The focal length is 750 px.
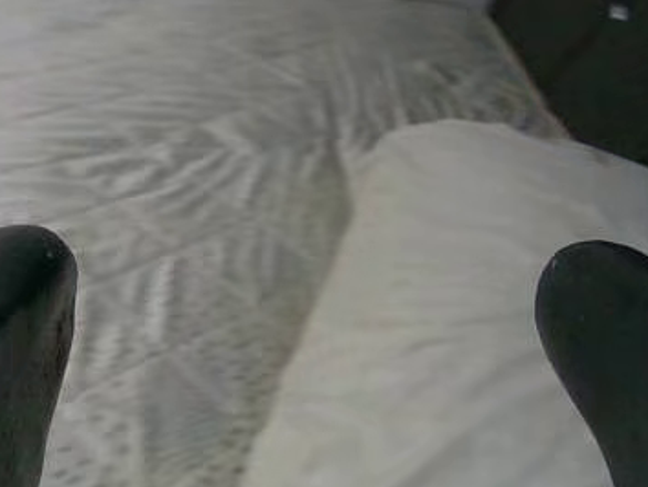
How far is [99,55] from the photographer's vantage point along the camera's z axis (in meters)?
0.967

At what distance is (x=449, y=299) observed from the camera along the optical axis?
46.3 centimetres

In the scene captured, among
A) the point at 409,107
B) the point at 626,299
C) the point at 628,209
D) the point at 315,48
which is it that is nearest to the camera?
the point at 626,299

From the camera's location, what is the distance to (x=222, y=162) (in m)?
0.816

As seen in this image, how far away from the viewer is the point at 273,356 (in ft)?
1.963

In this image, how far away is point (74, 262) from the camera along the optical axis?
3.93 inches

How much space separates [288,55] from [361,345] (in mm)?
709

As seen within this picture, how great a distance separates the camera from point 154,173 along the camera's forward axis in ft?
2.542

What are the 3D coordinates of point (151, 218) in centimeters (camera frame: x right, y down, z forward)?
(-16.8, -2.4, 71.2)

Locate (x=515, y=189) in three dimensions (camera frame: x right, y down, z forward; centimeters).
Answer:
(14.3, -4.0, 56.4)

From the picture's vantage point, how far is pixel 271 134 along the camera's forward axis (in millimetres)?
883

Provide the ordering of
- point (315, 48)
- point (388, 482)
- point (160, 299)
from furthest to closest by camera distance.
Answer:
point (315, 48), point (160, 299), point (388, 482)

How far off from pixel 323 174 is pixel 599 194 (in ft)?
1.100

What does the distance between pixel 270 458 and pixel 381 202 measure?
0.800 feet

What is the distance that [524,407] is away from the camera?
39.3 centimetres

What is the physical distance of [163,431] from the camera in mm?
518

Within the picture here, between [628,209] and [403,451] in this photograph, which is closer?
[403,451]

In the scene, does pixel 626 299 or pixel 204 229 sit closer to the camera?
pixel 626 299

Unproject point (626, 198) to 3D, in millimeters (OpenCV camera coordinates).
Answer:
(231, -34, 582)

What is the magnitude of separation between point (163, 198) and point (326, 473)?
427mm

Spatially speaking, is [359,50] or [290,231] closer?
[290,231]

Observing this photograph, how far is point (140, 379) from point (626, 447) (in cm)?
50.1

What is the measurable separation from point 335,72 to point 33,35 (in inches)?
16.60
